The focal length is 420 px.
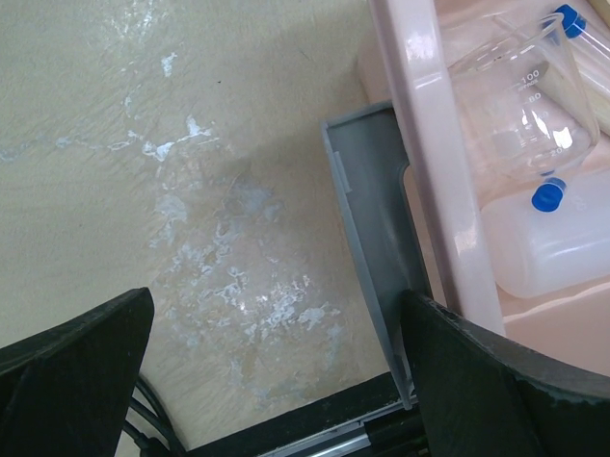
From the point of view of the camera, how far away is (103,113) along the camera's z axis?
23.5 centimetres

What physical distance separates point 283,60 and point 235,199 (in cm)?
8.6

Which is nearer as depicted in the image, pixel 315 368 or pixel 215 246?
pixel 215 246

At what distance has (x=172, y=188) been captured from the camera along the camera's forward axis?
0.248 meters

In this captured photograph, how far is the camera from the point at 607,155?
268 mm

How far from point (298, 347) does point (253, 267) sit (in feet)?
0.211

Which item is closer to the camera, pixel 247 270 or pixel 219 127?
pixel 219 127

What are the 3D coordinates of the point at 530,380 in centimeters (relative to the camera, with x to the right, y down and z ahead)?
(3.8, 2.6, 7.1)

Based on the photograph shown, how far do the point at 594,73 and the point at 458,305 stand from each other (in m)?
0.216

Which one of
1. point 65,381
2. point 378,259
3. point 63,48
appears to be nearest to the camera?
point 65,381

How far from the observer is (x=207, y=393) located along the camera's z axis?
28.3 cm

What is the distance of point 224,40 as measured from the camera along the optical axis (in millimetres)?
232

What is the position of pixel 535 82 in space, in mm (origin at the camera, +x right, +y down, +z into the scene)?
(138, -88, 250)

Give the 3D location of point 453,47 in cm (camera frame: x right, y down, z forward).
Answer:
(8.6, -10.6, 24.4)

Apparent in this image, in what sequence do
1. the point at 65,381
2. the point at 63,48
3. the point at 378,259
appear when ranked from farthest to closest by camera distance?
the point at 63,48
the point at 378,259
the point at 65,381

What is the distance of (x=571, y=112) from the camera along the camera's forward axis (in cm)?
25.6

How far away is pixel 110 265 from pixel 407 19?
225 millimetres

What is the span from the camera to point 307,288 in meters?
0.272

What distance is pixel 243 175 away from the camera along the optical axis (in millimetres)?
251

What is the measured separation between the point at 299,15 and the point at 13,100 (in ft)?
0.552

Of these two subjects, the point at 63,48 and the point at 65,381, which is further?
the point at 63,48

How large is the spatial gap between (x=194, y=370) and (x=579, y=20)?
1.040 ft

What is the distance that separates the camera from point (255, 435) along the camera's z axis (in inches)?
11.59
